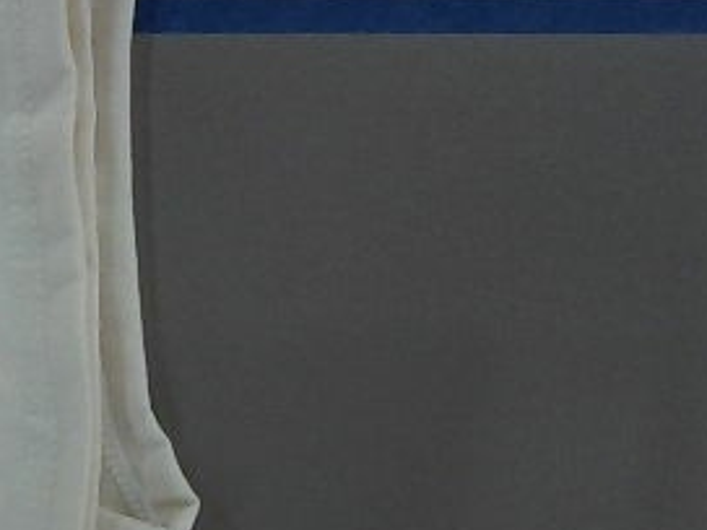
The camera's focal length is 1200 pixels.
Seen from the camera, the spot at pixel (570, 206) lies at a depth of 29.6 centimeters.
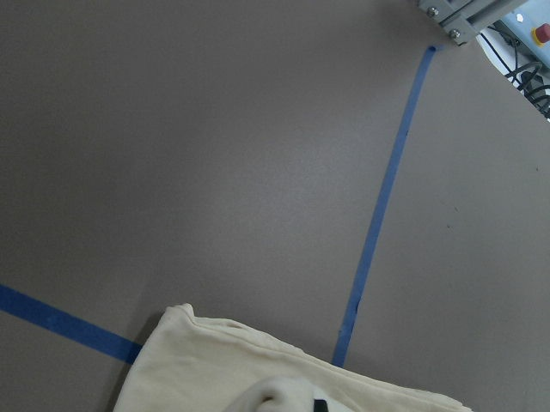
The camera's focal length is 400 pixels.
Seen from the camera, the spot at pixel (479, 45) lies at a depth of 42.6 centimeters.
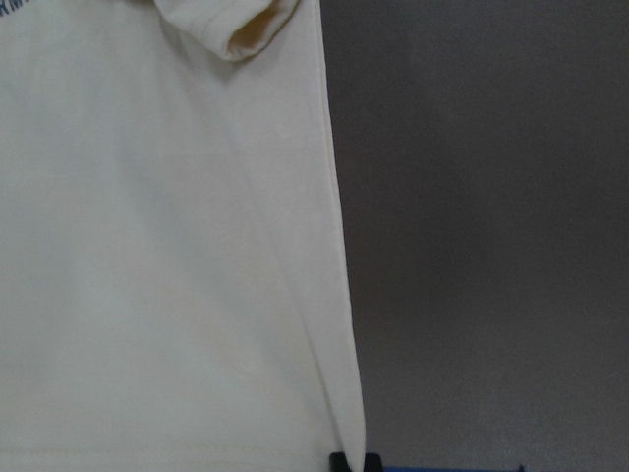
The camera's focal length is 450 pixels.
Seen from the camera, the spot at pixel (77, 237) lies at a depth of 23.7 centimeters.
